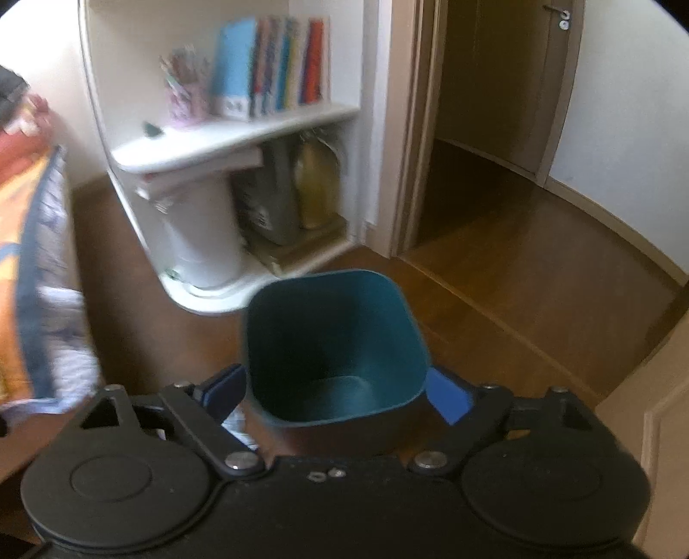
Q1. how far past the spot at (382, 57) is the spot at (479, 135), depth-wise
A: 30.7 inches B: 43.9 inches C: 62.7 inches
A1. B

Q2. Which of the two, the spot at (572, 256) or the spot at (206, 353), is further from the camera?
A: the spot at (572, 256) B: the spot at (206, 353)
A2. A

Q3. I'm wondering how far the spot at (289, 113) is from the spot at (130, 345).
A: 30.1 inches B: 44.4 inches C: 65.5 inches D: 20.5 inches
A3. A

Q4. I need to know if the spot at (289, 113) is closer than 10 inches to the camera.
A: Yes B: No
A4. B

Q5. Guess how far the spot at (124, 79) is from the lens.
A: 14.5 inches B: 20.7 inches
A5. B

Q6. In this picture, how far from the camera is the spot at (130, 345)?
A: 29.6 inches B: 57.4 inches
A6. A

